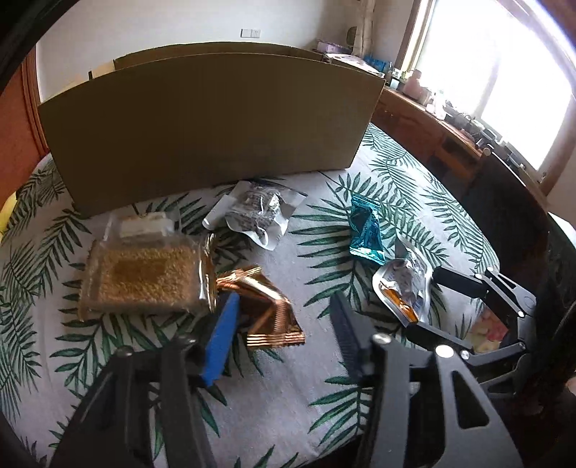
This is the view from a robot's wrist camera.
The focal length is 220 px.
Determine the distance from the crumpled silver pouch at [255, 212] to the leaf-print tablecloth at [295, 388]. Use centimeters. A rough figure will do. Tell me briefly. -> The distance is about 12 centimetres.
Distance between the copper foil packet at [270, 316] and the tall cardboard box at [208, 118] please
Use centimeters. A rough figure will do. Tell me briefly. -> About 14 centimetres, straight-line.
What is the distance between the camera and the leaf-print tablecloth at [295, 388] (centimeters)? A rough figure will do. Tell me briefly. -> 11 centimetres.
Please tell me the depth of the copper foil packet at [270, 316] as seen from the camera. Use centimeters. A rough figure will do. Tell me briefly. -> Around 11 centimetres.
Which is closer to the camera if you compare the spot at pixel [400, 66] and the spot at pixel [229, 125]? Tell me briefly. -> The nearer one is the spot at pixel [229, 125].
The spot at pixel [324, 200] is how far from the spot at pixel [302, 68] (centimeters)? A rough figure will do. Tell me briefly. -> Estimated: 12 centimetres.
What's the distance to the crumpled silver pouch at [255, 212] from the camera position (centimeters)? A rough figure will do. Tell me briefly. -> The depth is 16 centimetres.
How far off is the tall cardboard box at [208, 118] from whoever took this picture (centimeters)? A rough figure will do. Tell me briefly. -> 14 centimetres from the camera.
